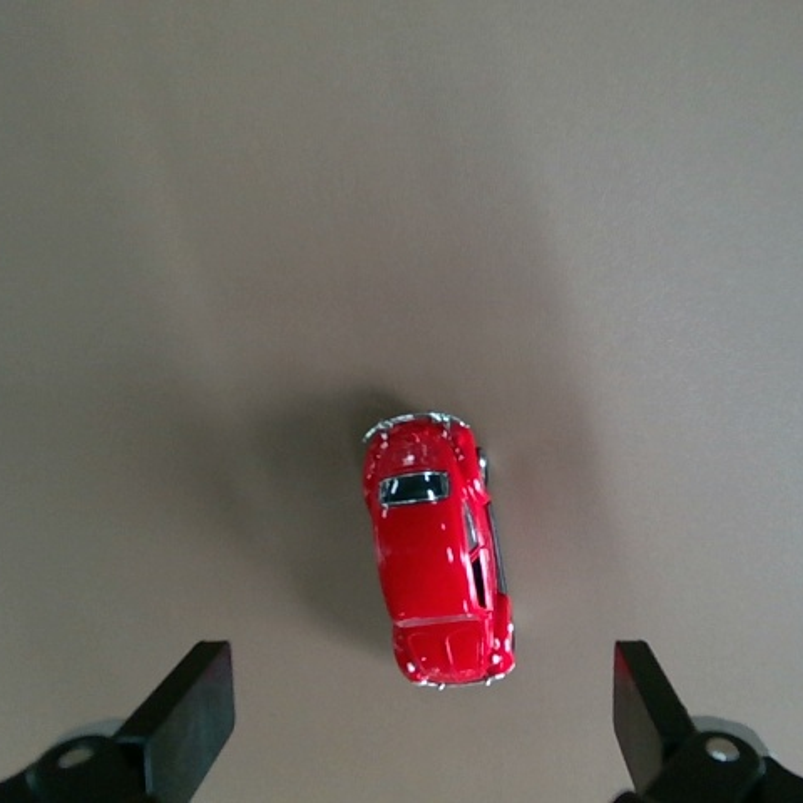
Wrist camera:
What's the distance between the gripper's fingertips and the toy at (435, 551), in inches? ~2.6 inches
